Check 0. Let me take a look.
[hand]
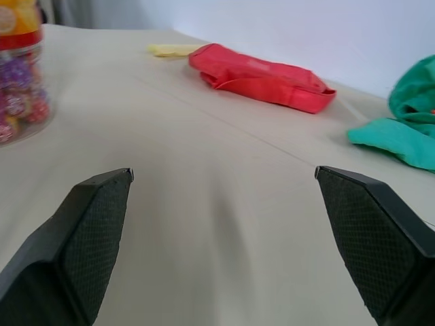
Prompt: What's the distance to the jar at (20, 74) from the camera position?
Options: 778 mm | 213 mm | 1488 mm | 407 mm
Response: 213 mm

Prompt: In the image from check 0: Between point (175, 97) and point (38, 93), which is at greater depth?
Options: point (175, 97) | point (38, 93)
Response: point (175, 97)

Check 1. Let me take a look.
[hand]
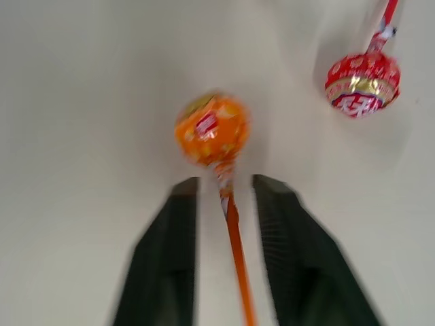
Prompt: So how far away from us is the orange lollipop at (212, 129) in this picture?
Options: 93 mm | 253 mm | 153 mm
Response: 93 mm

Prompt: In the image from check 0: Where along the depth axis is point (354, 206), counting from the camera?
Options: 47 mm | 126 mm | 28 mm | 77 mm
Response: 77 mm

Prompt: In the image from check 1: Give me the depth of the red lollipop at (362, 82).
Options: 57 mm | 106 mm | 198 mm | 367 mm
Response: 106 mm

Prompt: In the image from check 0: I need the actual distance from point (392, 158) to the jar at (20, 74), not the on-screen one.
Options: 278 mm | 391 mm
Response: 391 mm

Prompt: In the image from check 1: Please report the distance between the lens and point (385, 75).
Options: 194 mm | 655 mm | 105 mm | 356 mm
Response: 105 mm

